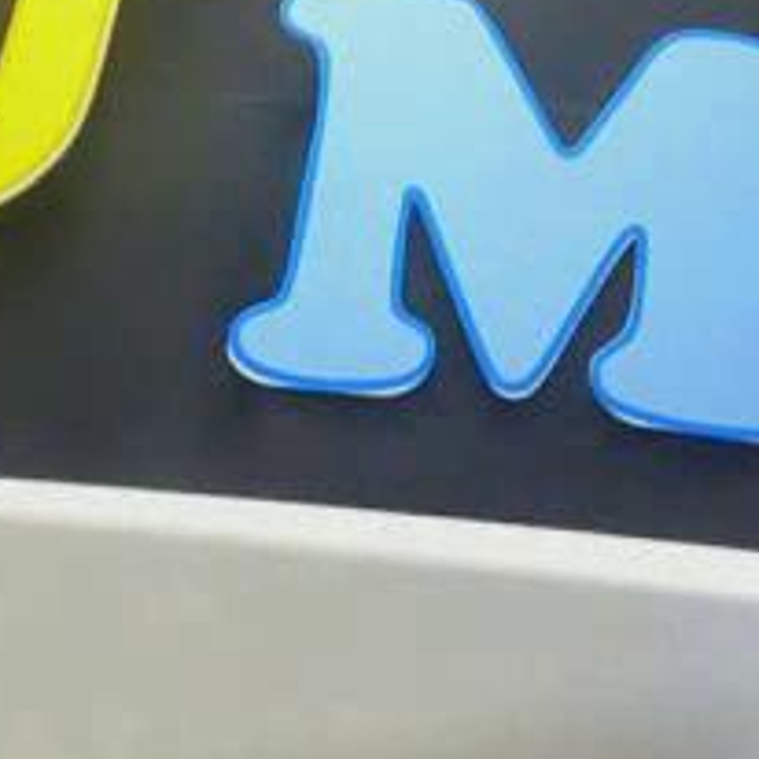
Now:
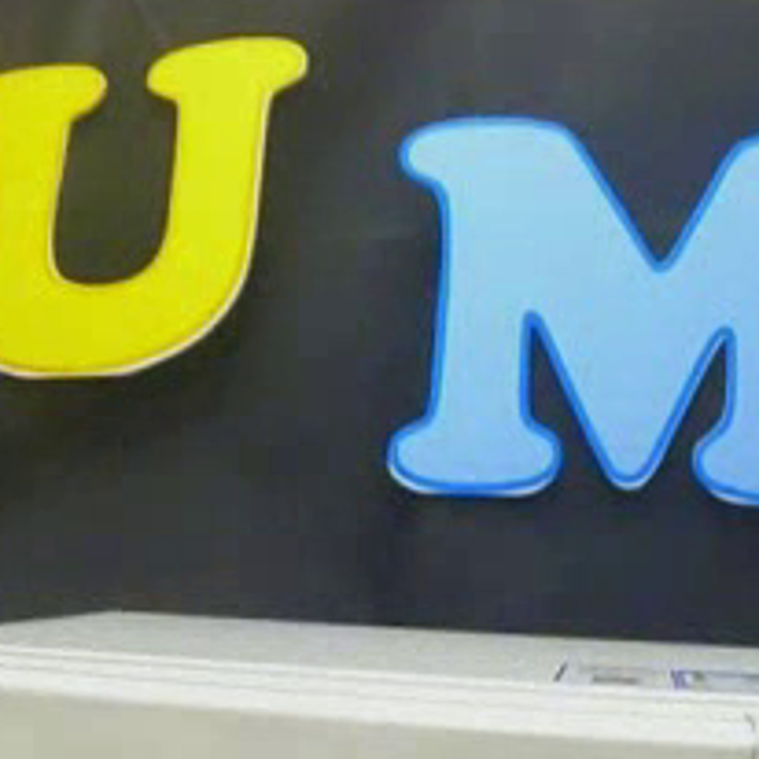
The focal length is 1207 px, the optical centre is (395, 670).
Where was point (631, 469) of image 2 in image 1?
[516, 376]
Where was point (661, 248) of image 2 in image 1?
[571, 133]
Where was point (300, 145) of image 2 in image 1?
out of view
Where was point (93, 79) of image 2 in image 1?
out of view
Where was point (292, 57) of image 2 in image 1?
out of view
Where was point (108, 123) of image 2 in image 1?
out of view
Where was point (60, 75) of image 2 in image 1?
out of view
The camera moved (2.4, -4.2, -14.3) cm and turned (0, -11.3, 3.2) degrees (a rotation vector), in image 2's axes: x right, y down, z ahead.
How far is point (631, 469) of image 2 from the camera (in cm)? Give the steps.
In image 1: (516, 376)
Lens distortion: too large to triangulate
Depth: about 75.0 cm
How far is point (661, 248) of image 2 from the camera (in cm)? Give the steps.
In image 1: (571, 133)
Lens distortion: too large to triangulate
Depth: about 74.9 cm
